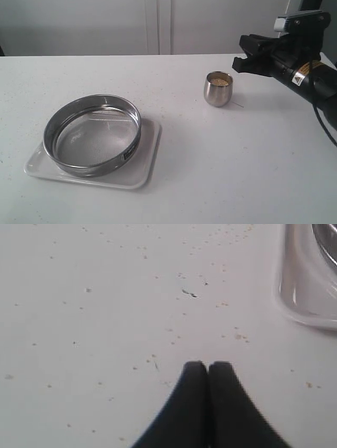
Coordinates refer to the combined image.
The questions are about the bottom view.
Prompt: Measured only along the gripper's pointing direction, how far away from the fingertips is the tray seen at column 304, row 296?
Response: 19.2 centimeters

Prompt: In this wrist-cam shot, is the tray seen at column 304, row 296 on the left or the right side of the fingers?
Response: Right

